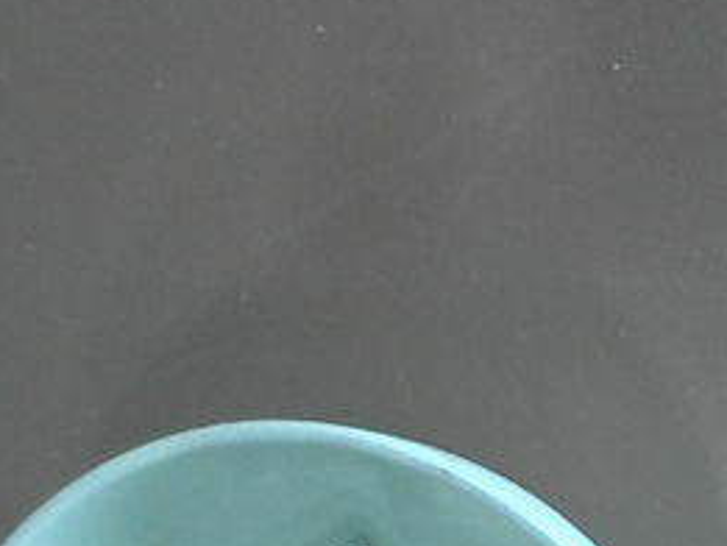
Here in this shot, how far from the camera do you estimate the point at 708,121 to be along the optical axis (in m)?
0.23

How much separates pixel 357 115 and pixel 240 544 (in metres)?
0.09

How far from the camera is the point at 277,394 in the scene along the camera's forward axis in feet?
0.88

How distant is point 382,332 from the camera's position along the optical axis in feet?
0.85

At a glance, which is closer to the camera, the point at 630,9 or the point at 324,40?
the point at 630,9

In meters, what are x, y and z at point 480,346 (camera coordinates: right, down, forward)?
(0.023, 0.014, 0.251)

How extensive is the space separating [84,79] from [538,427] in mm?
123

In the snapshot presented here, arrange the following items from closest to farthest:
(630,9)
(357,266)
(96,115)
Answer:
(630,9) < (357,266) < (96,115)

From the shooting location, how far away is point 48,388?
0.947 feet

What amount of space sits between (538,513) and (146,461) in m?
0.07

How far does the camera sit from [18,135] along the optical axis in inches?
11.47

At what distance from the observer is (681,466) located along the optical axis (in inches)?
9.28

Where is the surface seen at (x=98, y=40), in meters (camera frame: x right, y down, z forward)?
(-0.056, -0.050, 0.283)

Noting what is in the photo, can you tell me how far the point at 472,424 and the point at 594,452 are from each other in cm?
2.5

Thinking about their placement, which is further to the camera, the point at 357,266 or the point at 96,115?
the point at 96,115

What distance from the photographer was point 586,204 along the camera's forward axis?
24.2cm

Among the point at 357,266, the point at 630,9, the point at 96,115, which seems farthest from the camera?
the point at 96,115

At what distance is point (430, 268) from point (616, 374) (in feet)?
0.14

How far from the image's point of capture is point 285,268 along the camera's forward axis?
26.7 centimetres

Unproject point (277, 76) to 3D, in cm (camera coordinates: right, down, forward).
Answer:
(-1.7, -4.0, 26.7)

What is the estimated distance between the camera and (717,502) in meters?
0.23

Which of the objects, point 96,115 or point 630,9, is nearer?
point 630,9

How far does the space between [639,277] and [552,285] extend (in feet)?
0.06
